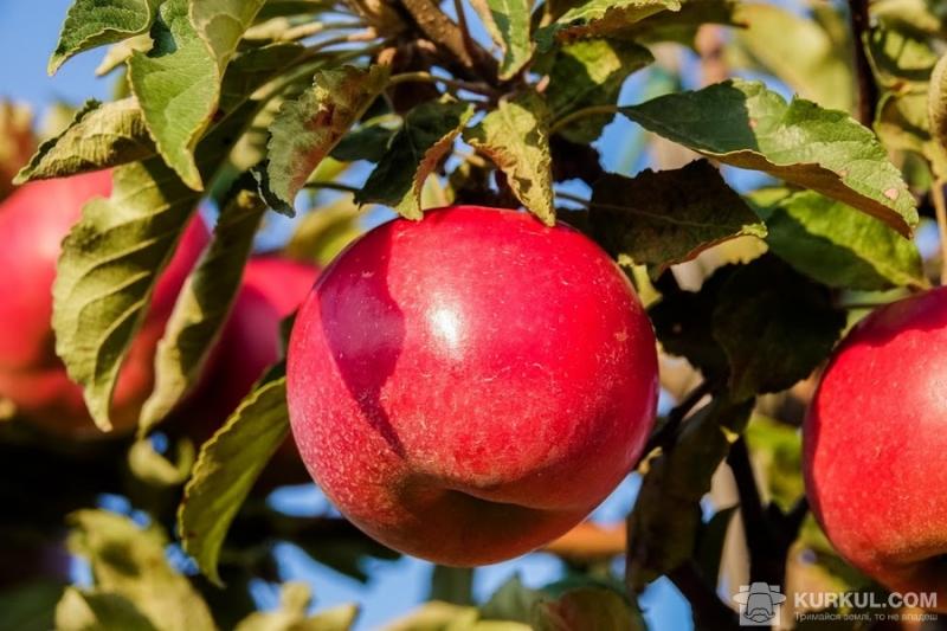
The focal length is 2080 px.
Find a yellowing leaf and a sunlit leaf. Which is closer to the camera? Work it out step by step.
Yellowing leaf: pixel (203, 307), depth ≈ 48.5 cm
Sunlit leaf: pixel (785, 143), depth ≈ 42.3 cm
Compare the depths: 42.3 < 48.5
Answer: sunlit leaf
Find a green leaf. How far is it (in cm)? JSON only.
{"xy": [123, 262], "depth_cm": 46.7}
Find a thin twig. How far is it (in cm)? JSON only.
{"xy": [444, 81], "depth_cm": 44.7}
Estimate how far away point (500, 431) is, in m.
0.395
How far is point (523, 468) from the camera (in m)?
0.398
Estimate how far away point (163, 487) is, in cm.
62.5
